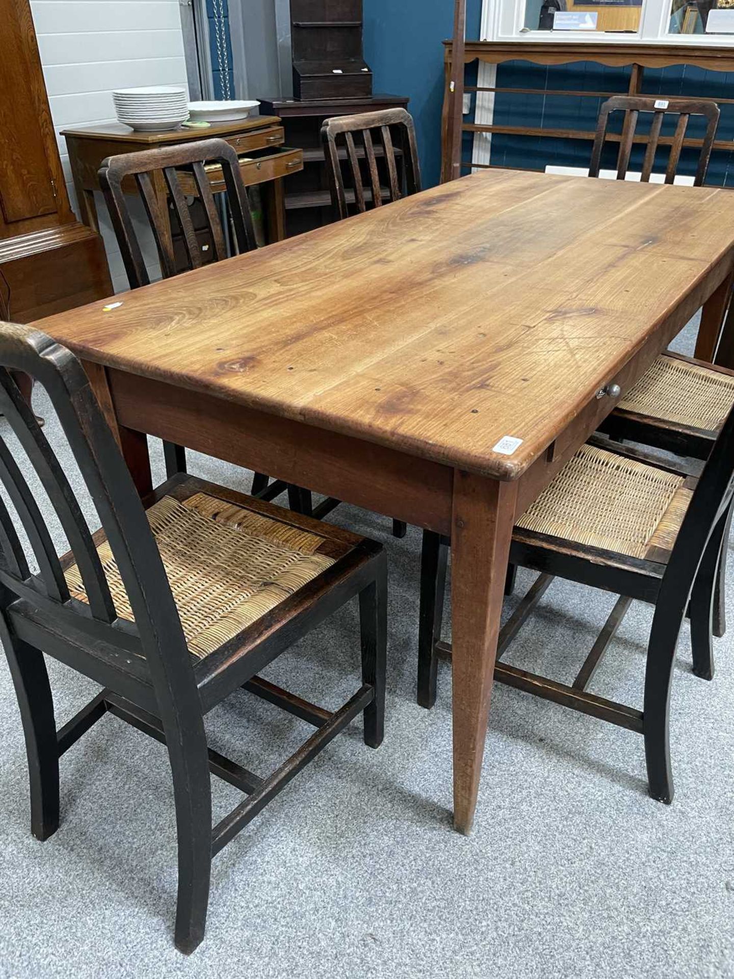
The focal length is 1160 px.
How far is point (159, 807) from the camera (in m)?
2.31
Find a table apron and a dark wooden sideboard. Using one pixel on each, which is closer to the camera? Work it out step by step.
Table apron: at (289, 451), depth: about 206.4 cm
Dark wooden sideboard: at (239, 136), depth: about 425.8 cm
Compare the depths: 206.4 < 425.8
Answer: table apron
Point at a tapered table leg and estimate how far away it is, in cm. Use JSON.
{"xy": [475, 623], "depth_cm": 200.8}
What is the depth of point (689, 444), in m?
2.52
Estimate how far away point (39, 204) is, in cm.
366.9
